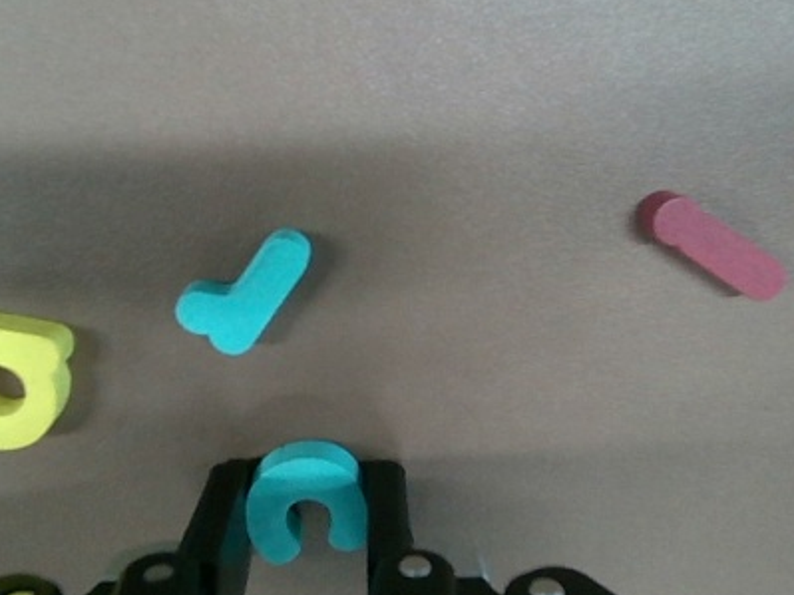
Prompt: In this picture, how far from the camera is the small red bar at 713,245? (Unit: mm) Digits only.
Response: 142

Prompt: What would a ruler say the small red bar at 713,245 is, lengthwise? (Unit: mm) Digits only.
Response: 30

